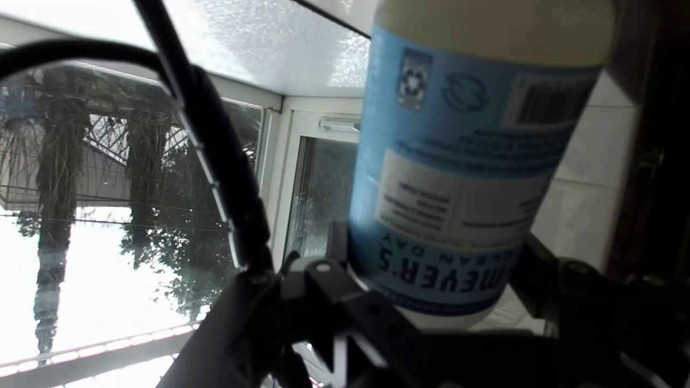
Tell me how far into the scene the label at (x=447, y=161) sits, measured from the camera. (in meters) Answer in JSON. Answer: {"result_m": 0.100}
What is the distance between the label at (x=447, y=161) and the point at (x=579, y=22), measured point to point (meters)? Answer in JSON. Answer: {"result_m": 0.040}
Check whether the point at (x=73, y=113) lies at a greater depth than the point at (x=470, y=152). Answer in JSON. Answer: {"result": true}
